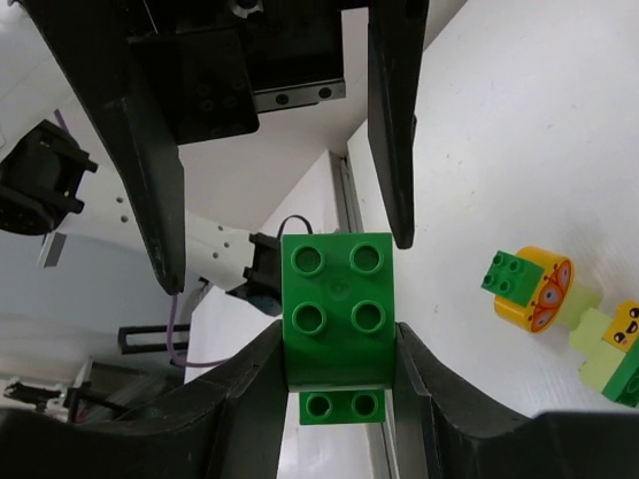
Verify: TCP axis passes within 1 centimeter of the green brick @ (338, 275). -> no
